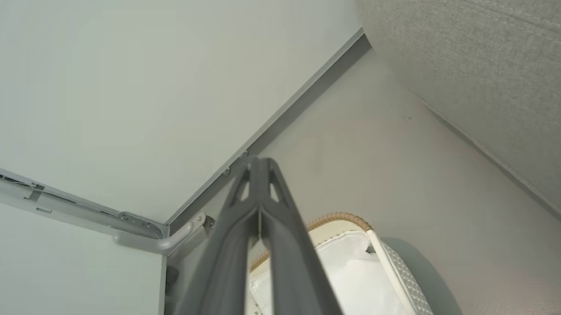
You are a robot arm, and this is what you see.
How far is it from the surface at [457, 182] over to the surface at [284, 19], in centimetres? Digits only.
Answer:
47.8
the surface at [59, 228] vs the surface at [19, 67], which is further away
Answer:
surface at [59, 228]
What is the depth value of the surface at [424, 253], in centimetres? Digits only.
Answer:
47.4
